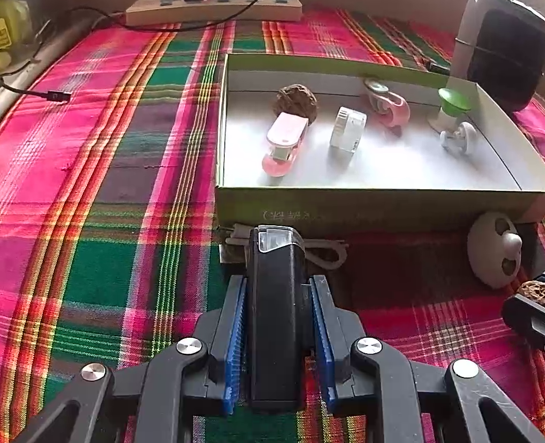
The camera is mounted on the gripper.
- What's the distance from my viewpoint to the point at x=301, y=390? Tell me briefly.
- Roughly 8.8 cm from the viewpoint.
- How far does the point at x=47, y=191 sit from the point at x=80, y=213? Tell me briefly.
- The distance is about 3.9 cm.
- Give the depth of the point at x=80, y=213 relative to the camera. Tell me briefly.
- Estimated at 16.4 cm.
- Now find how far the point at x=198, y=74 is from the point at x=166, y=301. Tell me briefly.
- 21.5 cm
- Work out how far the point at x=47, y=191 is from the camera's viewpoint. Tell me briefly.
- Close to 17.2 cm.
